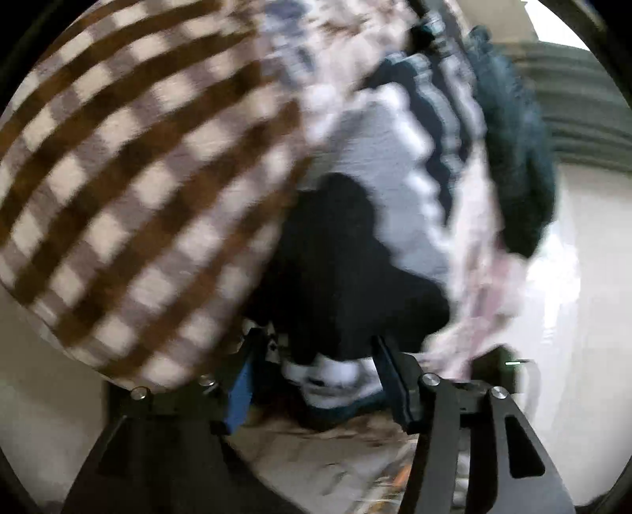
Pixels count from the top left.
How far into the scene is the spot at column 208, row 351, counting from the camera? Write numbers in words. One hundred nine millimetres.
How far into the scene is the spot at column 501, row 140, counting from the camera? Write numbers in words. Four hundred sixty-eight millimetres.
How far into the scene is the spot at column 185, row 94, counting from the camera? Write numbers in words. Seventy-five millimetres.
